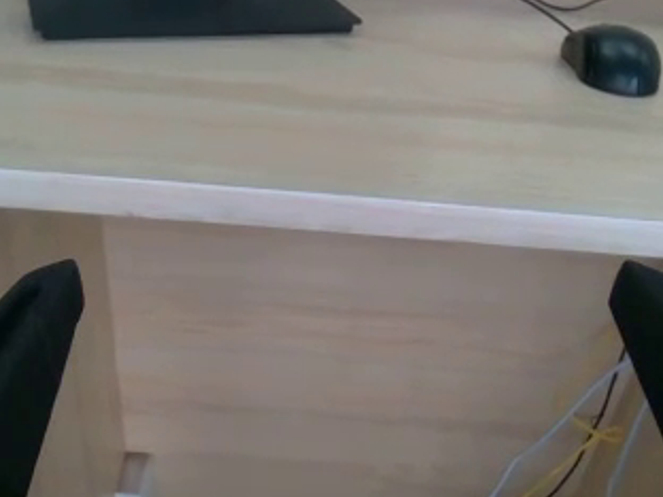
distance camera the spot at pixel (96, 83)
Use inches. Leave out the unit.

14.7

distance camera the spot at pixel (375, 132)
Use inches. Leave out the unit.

13.8

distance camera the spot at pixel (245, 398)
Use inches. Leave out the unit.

39.1

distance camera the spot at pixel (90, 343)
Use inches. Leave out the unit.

32.2

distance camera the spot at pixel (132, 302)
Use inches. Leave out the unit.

35.1

